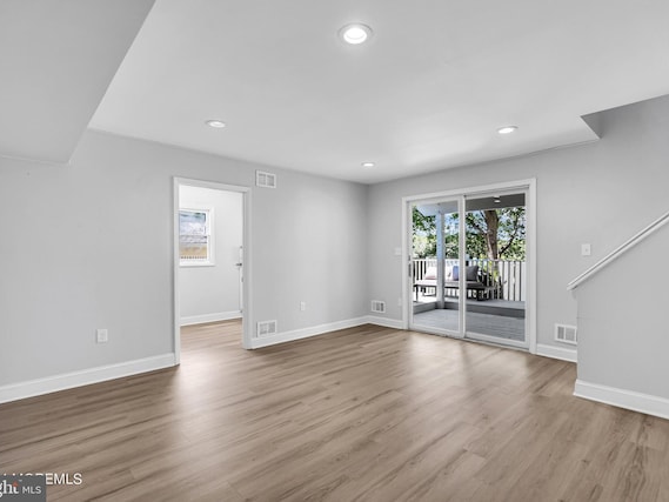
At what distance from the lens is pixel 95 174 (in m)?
3.63

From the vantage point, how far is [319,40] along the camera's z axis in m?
2.04

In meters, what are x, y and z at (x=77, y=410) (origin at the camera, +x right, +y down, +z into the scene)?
(-2.02, 1.25, 2.96)

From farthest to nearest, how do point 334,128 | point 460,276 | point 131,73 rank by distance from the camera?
point 460,276
point 334,128
point 131,73

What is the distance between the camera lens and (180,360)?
14.0 feet

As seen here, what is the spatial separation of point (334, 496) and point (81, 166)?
11.6ft

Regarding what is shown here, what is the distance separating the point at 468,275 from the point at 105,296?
4517 millimetres

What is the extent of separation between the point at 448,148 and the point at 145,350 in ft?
13.0

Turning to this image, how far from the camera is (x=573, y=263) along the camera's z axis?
13.7 feet

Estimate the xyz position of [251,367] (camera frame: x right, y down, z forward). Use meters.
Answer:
(-0.90, 1.26, 4.04)

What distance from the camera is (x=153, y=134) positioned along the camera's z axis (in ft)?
12.2

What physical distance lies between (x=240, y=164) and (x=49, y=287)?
239cm

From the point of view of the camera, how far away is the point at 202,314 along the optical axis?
6.64 meters

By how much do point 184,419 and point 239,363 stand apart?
55.1 inches

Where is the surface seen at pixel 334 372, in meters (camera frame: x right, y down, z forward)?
(0.00, 1.25, 3.84)

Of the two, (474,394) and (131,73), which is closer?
(131,73)

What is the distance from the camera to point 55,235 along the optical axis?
3419mm

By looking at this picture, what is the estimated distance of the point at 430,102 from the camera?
2.91 m

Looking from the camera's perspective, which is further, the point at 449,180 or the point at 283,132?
the point at 449,180

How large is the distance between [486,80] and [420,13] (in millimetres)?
963

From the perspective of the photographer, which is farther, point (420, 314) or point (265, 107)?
point (420, 314)

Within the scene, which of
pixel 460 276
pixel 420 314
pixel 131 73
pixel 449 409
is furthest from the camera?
pixel 420 314

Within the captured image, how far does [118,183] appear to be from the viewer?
12.3ft
